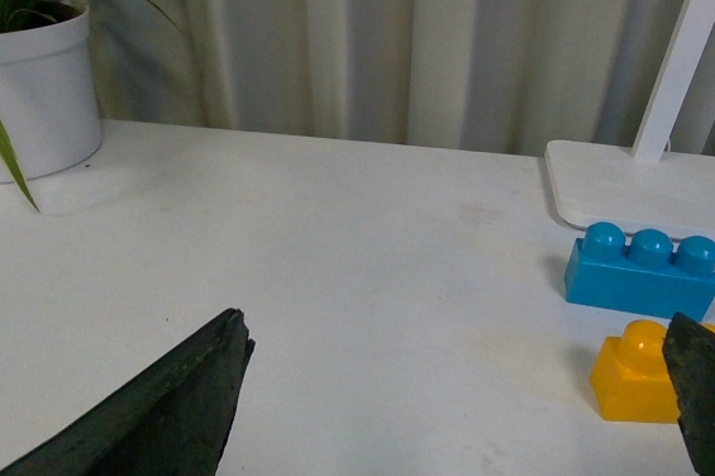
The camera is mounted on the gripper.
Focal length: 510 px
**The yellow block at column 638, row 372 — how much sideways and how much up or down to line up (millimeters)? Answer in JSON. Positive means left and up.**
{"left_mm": -119, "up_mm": -137}

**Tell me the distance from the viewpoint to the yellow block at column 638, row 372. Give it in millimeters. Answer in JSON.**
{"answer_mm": 276}

